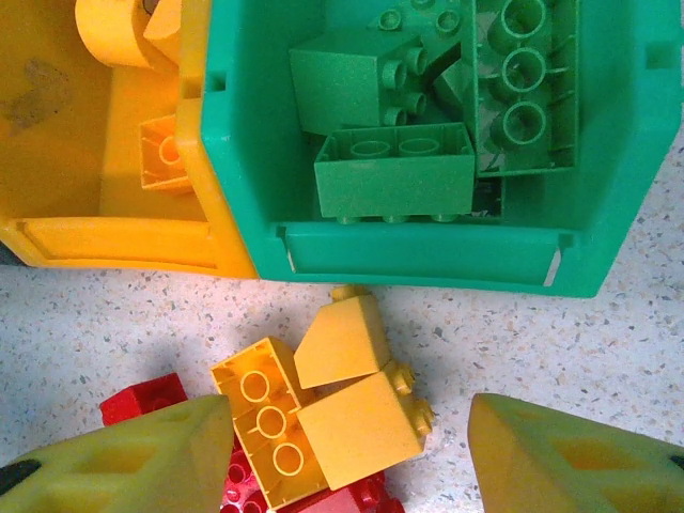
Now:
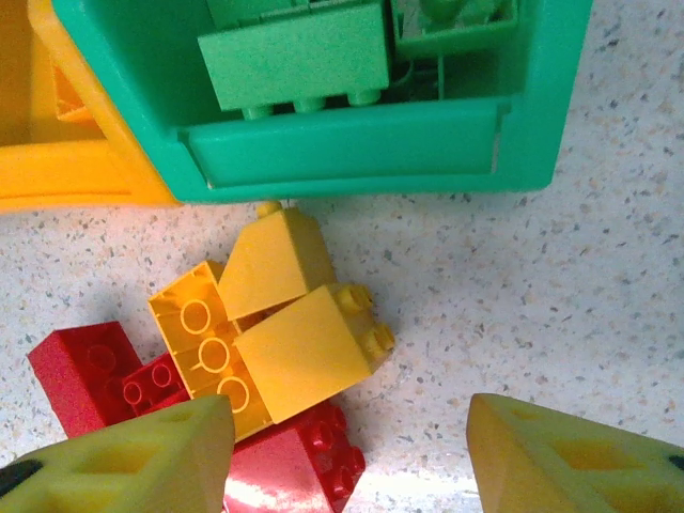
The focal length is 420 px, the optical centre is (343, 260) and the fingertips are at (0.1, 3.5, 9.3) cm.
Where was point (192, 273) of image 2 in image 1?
[254, 347]
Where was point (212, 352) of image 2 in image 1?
[269, 419]
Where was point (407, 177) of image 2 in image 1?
[469, 281]
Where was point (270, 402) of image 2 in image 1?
[328, 470]
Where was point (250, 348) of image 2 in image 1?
[312, 421]
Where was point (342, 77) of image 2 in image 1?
[431, 203]
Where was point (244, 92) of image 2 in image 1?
[345, 206]
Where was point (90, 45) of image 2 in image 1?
[223, 163]
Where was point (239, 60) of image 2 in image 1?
[346, 183]
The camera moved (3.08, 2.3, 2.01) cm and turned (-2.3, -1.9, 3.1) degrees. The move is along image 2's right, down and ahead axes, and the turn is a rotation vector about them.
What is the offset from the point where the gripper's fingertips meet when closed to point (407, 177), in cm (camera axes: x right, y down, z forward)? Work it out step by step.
In image 1: (469, 281)
Lens distortion: small
With the camera's turn undone = (469, 281) rotated by (2.3, 1.9, -3.1) degrees = (485, 257)
Parallax in y = 257 − 177 = 80 px
Pixels from centre = 257 − 260 = -3 px
Depth = (focal length × move down − pixels from centre × move ahead) ÷ parallax = (420 × 2.3 − (-3) × 2.01) ÷ 80 = (966 − (-6.03)) ÷ 80 = 972.03 ÷ 80 = 12.2 cm
Right of the camera = (x − centre x) × depth ÷ focal length = (407 − 343) × 12.2 ÷ 420 = 1.9 cm
Down from the camera = (y − centre y) × depth ÷ focal length = (177 − 260) × 12.2 ÷ 420 = -2.4 cm
From the fingertips = (right, down, depth) − fingertips = (1.9, -2.4, 12.2) − (0.1, 3.5, 9.3) = (1.8, -5.9, 2.9) cm
Between the fingers? no
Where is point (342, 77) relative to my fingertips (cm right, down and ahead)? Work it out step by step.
In image 1: (431, 203)
Lens distortion: small
With the camera's turn undone = (431, 203) rotated by (2.3, 1.9, -3.1) degrees = (443, 180)
Parallax in y = 180 − 77 = 103 px
Pixels from centre = 180 − 260 = -80 px
Depth = (focal length × move down − pixels from centre × move ahead) ÷ parallax = (420 × 2.3 − (-80) × 2.01) ÷ 103 = (966 − (-160.8)) ÷ 103 = 1126.8 ÷ 103 = 10.9 cm
Right of the camera = (x − centre x) × depth ÷ focal length = (342 − 343) × 10.9 ÷ 420 = 0.0 cm
Down from the camera = (y − centre y) × depth ÷ focal length = (77 − 260) × 10.9 ÷ 420 = -4.7 cm
From the fingertips = (right, down, depth) − fingertips = (0.0, -4.7, 10.9) − (0.1, 3.5, 9.3) = (-0.1, -8.2, 1.6) cm
Between the fingers? no
